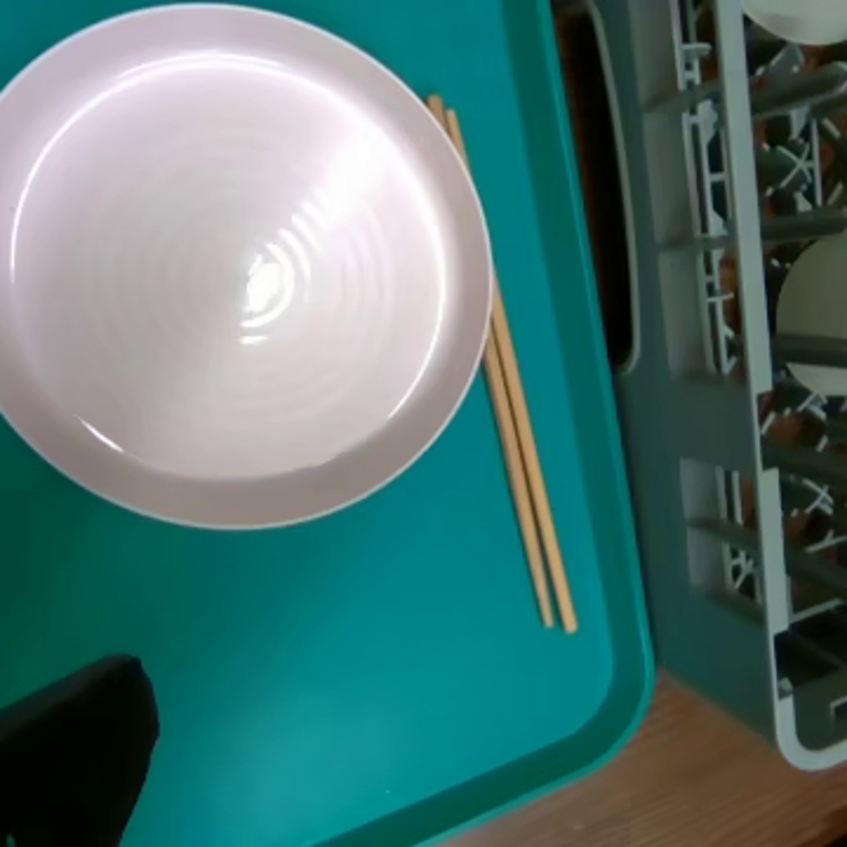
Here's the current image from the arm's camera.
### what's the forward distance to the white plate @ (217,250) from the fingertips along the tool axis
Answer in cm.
~21.5 cm.

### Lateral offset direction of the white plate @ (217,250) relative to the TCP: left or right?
Left.

